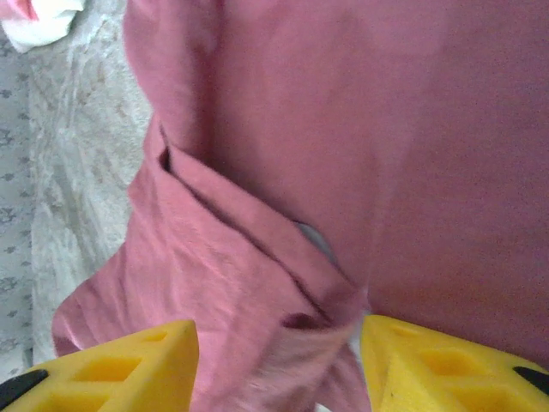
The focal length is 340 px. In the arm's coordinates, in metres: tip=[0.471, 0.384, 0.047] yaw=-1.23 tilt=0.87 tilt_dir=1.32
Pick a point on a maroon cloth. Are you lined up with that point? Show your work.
Maroon cloth: pixel (383, 124)
Spot straight below the gripper: (324, 314)
Offset right in the image ≈ 0.024 m
Offset up in the image ≈ 0.057 m
Image right, in the arm's axes = (cos(yaw), sin(yaw)) = (cos(-1.23), sin(-1.23)) = (0.334, -0.942)
Image up, in the arm's axes = (-sin(yaw), cos(yaw)) = (0.942, 0.334)
Move = offset right · image right + offset up · image up = 0.024 · (0.334, -0.942) + 0.057 · (0.942, 0.334) = (0.062, -0.004) m
Goal = tip + move = (0.471, 0.384) + (0.062, -0.004) = (0.533, 0.380) m
Length of the move = √(0.062² + (-0.004)²) = 0.062 m
Lined up (within 0.02 m)? 0.062 ≥ 0.02, so no
